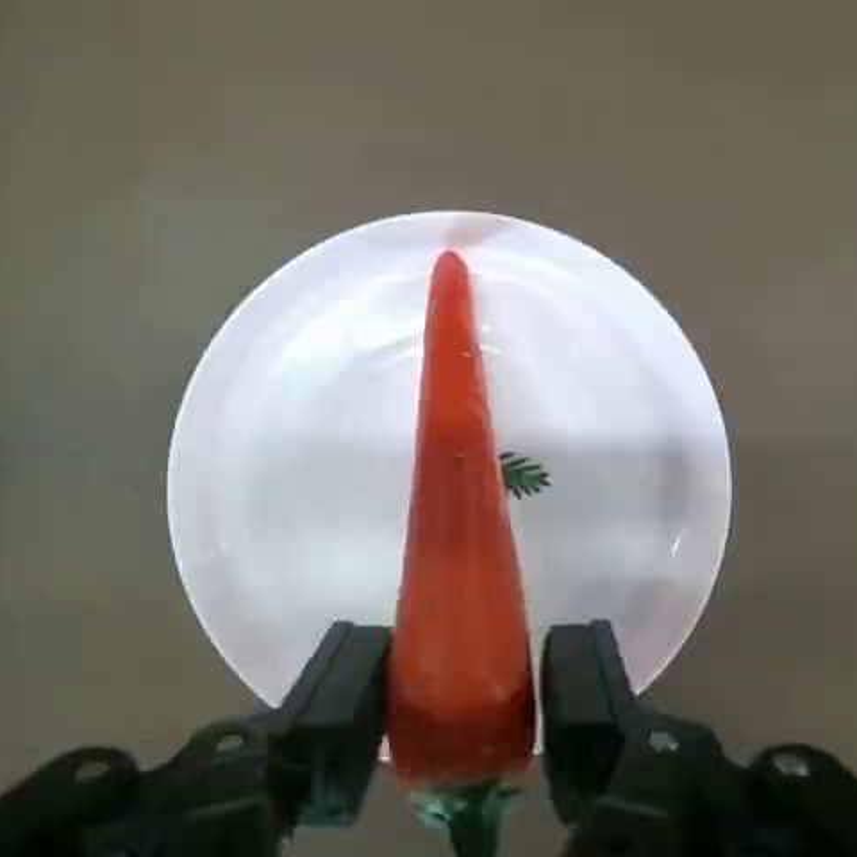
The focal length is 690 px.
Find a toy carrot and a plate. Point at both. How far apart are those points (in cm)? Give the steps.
Toy carrot: at (461, 688), depth: about 11.4 cm
Plate: at (293, 432), depth: about 23.1 cm
Gap across the image: about 7.8 cm
Depth gap = 23.1 - 11.4 = 11.7 cm
Straight-line distance = sqrt(gap across the image^2 + depth gap^2) = sqrt(7.8^2 + 11.7^2) = 14.1 cm
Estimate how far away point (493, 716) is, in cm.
11.2
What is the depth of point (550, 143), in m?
0.241
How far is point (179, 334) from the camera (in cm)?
23.5
